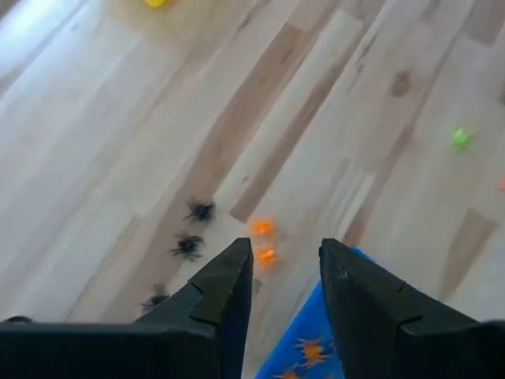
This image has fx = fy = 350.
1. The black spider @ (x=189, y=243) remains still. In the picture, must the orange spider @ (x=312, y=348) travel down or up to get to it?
up
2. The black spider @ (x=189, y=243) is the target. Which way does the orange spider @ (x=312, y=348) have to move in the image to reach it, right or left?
left
